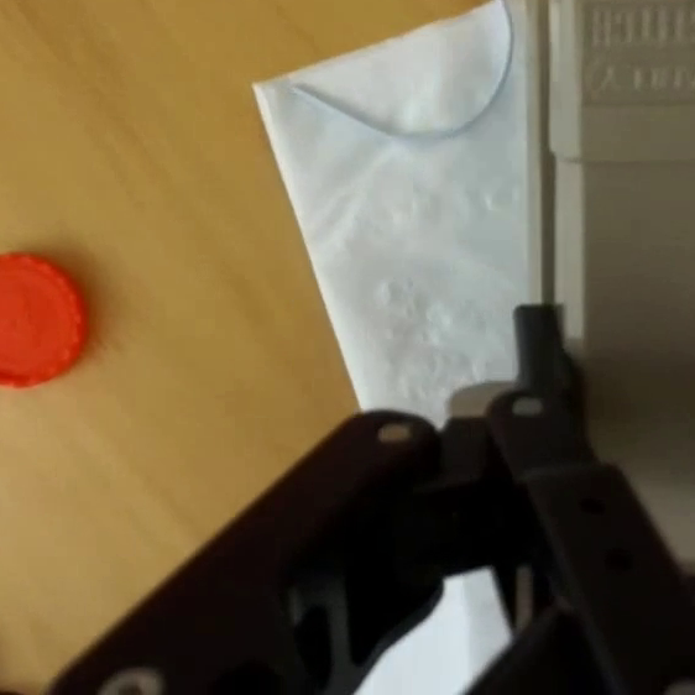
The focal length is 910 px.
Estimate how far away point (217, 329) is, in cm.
22.2
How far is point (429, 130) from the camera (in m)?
0.216
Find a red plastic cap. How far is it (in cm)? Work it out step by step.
Position in the image: (19, 315)
Edge pixels: (18, 254), (18, 386)
Size in pixels = 386 - 254 = 132 px
Actual size ≈ 3.2 cm
Distance from the camera = focal length * actual size / size in pixels = 910 * 3.2 / 132 = 22.1 cm
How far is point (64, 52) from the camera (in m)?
0.219
